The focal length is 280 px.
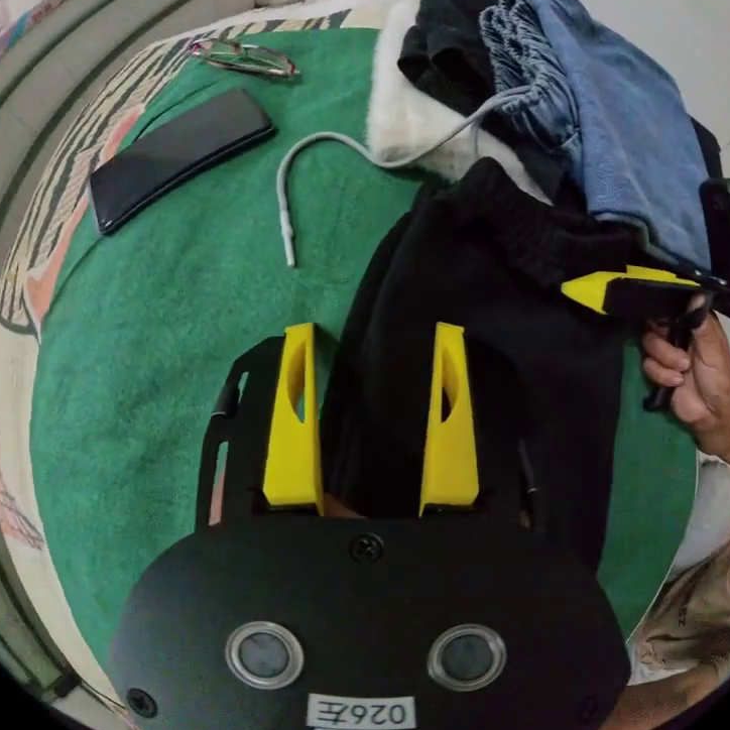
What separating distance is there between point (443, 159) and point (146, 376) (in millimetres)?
296

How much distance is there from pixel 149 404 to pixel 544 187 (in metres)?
0.357

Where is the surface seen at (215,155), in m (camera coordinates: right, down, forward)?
(-0.145, -0.191, 0.198)

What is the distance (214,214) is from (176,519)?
254 millimetres

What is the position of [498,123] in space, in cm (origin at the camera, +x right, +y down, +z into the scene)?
(10.6, -18.9, 15.6)

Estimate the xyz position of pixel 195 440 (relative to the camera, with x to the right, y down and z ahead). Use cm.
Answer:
(-12.6, 5.8, 18.8)

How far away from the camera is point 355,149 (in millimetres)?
207

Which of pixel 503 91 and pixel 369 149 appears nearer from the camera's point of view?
pixel 503 91

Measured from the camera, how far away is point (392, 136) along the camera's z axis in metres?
0.180

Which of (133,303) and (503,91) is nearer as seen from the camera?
(503,91)

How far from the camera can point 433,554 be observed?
50 millimetres

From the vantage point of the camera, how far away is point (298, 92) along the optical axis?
0.208m

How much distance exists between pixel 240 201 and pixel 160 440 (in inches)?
8.07

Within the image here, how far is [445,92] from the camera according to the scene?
156 mm

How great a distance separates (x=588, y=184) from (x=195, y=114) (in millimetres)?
380

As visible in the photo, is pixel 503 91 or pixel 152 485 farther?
pixel 152 485

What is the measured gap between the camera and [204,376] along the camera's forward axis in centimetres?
19.1

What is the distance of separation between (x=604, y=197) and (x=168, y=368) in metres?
0.338

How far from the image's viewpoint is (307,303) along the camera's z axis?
19.7cm

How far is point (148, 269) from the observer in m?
0.190

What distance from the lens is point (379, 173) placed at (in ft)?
0.677
